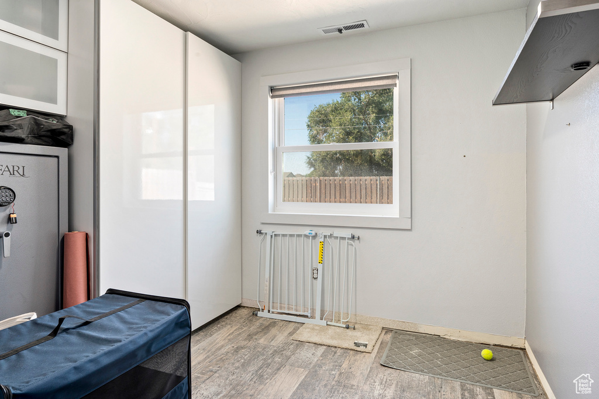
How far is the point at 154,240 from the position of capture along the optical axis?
7.97 ft

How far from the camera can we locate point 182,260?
2697 mm

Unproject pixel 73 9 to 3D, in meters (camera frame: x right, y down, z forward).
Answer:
(-1.31, -1.11, 2.11)

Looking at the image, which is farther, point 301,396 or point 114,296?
point 301,396

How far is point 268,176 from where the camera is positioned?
3297mm

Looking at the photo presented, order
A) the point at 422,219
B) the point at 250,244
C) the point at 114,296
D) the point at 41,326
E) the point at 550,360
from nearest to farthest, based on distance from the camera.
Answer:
the point at 41,326 < the point at 114,296 < the point at 550,360 < the point at 422,219 < the point at 250,244

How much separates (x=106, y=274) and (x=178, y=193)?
0.76 meters

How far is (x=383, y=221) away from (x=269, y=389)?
1.50 meters

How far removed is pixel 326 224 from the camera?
309 centimetres

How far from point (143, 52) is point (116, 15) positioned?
0.82 ft

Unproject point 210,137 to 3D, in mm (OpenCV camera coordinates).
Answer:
(-724, -506, 2943)

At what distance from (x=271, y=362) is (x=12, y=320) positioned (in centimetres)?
144

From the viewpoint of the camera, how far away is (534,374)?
7.18ft

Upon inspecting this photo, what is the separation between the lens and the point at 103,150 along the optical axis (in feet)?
6.78

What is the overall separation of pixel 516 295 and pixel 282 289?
1.84 meters

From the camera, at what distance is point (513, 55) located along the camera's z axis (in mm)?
2553

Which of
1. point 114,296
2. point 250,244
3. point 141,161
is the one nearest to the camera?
point 114,296

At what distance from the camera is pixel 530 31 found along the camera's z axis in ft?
3.47

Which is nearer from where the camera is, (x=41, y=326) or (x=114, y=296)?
(x=41, y=326)

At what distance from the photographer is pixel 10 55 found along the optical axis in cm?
188

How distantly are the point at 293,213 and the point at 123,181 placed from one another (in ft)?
4.98

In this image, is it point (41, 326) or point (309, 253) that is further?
point (309, 253)

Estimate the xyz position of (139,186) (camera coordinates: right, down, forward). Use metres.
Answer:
(-1.02, -0.08, 2.30)
